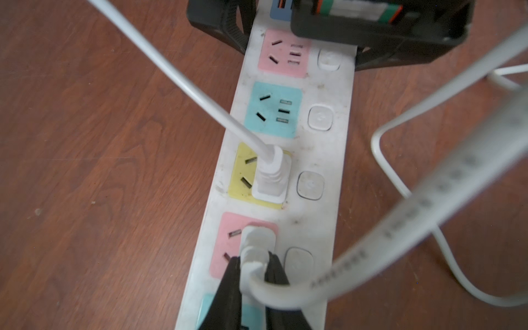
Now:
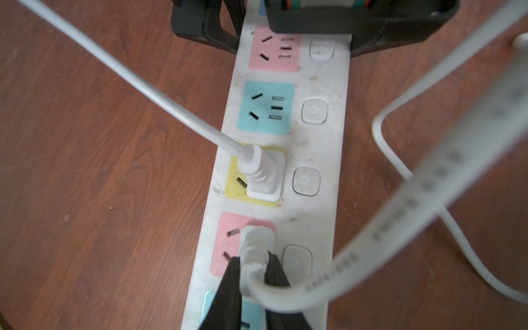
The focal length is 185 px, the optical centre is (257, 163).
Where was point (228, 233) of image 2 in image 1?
[229, 234]
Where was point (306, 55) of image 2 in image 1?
[314, 63]
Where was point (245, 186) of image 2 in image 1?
[249, 186]
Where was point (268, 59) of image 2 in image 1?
[277, 63]
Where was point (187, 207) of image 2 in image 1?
[181, 205]
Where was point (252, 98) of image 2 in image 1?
[259, 99]
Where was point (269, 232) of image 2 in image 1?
[271, 233]
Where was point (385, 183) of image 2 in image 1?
[377, 191]
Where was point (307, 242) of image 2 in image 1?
[309, 245]
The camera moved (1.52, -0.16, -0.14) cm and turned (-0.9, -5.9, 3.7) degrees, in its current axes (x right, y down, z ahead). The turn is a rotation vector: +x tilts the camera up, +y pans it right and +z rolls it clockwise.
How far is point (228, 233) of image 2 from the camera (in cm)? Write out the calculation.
In image 1: (229, 234)
Lens distortion: small
With the camera's turn undone = (229, 234) rotated by (0.9, 5.9, -3.7) degrees = (253, 231)
Parallax in x = 253 − 228 = 25 px
Pixels from centre = 253 − 257 = -4 px
Depth = (focal length × move right − pixels from centre × move ahead) ÷ parallax = (185 × 1.52 − (-4) × (-0.14)) ÷ 25 = (281.2 − 0.56) ÷ 25 = 280.64 ÷ 25 = 11.2 cm
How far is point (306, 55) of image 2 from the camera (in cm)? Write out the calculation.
In image 1: (314, 63)
Lens distortion: small, but non-square pixels can throw off triangulation
Depth by eye ≈ 12.2 cm
